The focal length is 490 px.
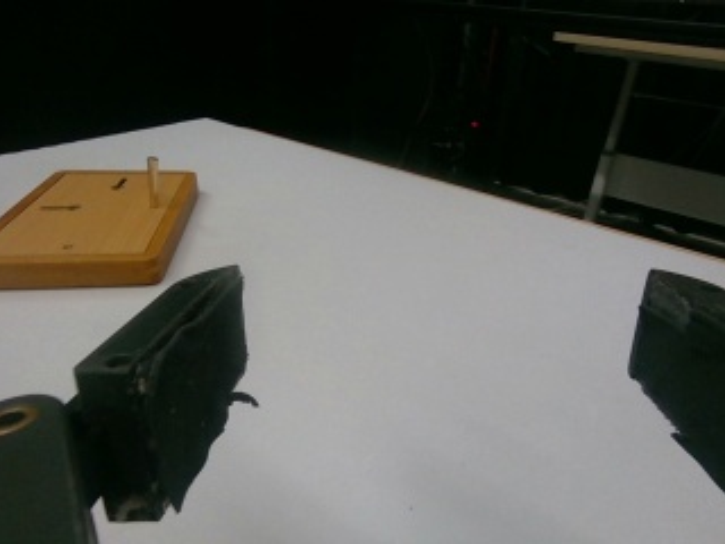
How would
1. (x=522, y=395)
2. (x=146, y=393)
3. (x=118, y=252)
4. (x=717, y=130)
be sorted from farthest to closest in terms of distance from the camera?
(x=717, y=130), (x=118, y=252), (x=522, y=395), (x=146, y=393)

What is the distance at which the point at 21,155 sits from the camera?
547 millimetres

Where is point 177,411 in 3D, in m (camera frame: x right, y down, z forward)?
(-0.026, 0.020, 0.071)

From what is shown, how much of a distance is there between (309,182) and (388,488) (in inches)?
14.67

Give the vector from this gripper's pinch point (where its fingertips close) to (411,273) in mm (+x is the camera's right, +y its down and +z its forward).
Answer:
(22, -6, 252)

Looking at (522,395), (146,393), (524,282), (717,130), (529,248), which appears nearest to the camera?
(146,393)

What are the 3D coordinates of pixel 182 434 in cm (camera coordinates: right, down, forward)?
(-2.6, 2.3, 7.2)

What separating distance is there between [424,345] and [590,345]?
4.06 inches

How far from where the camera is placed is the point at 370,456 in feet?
0.723

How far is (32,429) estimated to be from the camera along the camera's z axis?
0.059 m

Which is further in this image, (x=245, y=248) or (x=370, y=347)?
(x=245, y=248)

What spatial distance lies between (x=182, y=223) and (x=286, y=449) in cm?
23.8

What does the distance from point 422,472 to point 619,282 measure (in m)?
0.241

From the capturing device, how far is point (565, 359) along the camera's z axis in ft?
0.927

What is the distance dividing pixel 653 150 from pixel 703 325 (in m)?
1.786

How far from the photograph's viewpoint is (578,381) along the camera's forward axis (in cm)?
26.6

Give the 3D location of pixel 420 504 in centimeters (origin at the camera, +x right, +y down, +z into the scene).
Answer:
(2.4, 9.5, 20.0)

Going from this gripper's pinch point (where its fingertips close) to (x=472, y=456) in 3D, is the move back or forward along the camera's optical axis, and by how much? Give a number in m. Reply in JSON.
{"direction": "forward", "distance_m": 0.110}

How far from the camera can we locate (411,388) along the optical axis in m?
0.258

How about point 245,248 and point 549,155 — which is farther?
point 549,155

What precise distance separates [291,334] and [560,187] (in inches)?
65.86

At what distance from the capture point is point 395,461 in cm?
21.8

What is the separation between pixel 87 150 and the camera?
0.575 meters

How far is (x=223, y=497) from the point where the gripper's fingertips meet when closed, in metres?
0.142

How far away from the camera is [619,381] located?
0.267 metres

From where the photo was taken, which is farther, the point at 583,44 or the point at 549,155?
the point at 549,155

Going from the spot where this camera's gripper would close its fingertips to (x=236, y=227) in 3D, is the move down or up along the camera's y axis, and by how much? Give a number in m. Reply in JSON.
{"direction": "up", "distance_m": 0.044}
